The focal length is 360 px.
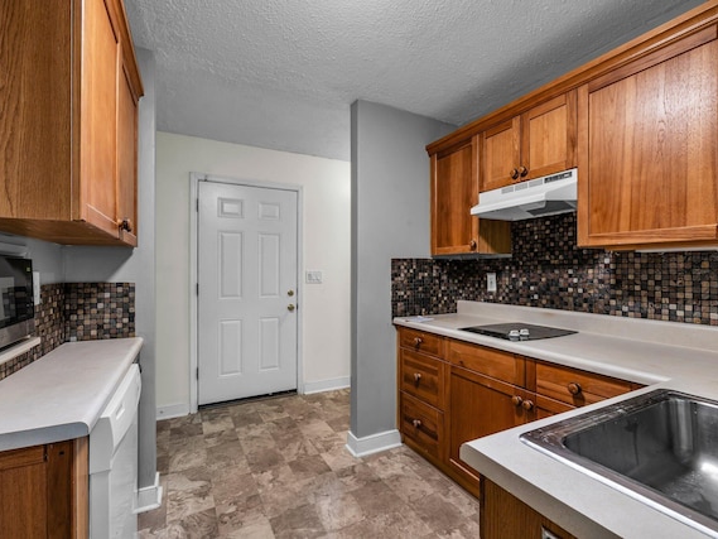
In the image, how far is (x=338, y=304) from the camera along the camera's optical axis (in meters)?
3.71

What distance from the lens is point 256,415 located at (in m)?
2.98

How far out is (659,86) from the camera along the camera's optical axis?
144cm

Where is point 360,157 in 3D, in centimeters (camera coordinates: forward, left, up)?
(242, -1, 75)

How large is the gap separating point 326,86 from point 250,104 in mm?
617

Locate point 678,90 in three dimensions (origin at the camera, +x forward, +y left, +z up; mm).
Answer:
(1386, -1222, 686)

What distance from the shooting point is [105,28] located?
1224mm

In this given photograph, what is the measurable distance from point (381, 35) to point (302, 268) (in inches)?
86.2

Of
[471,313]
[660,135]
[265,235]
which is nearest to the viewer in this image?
[660,135]

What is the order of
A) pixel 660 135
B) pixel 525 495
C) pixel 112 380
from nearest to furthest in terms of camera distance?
pixel 525 495 → pixel 112 380 → pixel 660 135

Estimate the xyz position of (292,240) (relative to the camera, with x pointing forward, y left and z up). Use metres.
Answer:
(3.49, 0.65, 0.28)

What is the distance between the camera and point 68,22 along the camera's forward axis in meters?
0.93

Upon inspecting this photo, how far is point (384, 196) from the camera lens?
2502 mm

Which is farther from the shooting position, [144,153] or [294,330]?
[294,330]

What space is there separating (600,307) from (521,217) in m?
0.67

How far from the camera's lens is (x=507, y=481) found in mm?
627

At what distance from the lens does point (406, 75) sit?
7.02ft

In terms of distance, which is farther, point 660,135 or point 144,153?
point 144,153

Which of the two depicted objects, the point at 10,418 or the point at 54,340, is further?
the point at 54,340

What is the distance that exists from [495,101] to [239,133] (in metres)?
2.01

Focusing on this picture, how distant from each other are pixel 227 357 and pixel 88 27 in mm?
2688

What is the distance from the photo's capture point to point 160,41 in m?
1.84

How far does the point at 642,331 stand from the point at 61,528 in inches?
89.9
